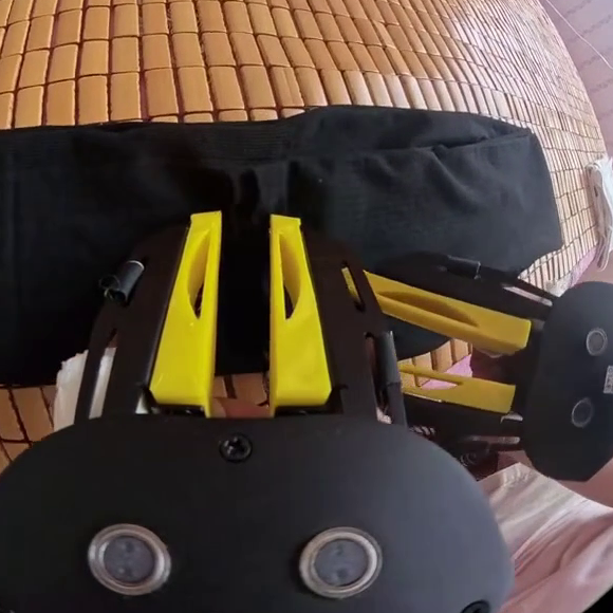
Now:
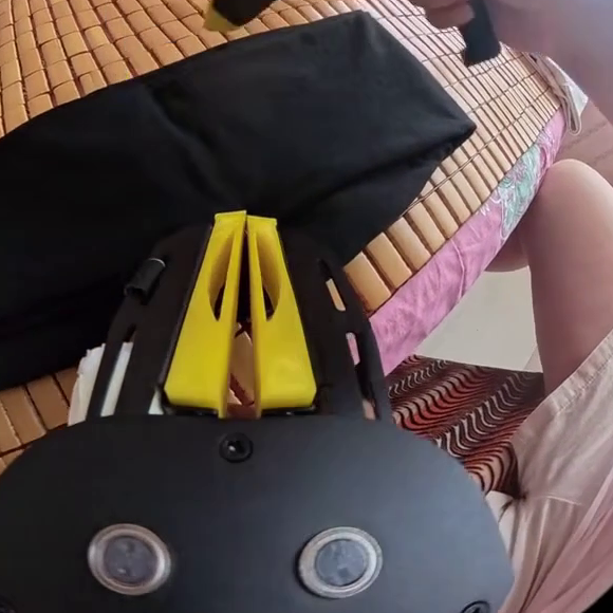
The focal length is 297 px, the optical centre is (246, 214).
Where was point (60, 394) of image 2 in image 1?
hidden
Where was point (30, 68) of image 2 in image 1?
[209, 22]
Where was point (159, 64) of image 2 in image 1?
[348, 92]
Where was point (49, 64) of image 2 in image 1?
[233, 30]
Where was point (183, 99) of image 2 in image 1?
[371, 148]
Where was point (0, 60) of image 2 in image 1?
out of view
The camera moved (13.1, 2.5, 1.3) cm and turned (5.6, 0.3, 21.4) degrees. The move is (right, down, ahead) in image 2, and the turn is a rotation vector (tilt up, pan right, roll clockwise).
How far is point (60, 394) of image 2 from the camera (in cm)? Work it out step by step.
Match in image 1: hidden, so can't triangulate
Depth ≈ 15.0 cm
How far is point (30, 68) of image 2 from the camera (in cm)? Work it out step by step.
Match in image 1: (209, 22)
Lens distortion: too large to triangulate
Depth ≈ 23.4 cm
